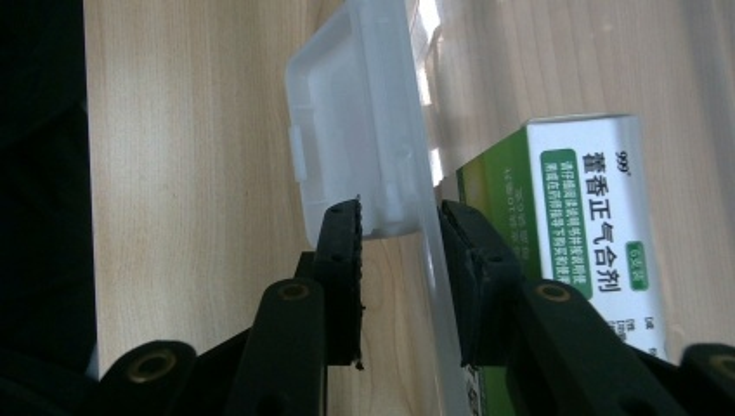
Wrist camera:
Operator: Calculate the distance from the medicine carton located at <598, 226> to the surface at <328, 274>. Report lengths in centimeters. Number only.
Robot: 6.7
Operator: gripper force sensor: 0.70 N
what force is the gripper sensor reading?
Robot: 0.70 N
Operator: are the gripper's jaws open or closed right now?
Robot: the gripper is open, with a clear gap between its jaws.
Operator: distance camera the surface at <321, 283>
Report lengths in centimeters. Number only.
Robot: 7.5
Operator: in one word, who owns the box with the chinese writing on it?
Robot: unknown
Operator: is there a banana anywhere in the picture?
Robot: no, there's no banana in view.
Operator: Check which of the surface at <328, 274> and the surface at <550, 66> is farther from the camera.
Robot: surface at <550, 66>
